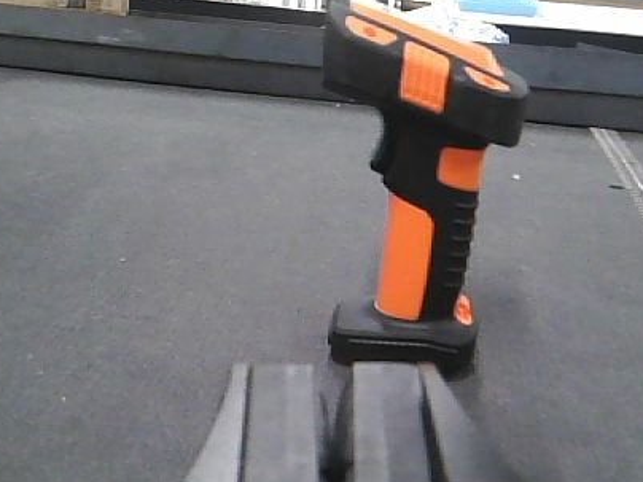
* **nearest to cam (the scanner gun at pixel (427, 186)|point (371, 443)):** Point (371, 443).
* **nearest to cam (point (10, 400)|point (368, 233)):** Point (10, 400).
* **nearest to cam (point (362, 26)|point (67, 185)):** Point (362, 26).
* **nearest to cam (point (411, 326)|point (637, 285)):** Point (411, 326).
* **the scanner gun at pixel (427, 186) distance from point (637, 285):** 0.219m.
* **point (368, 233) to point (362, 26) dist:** 0.248m.
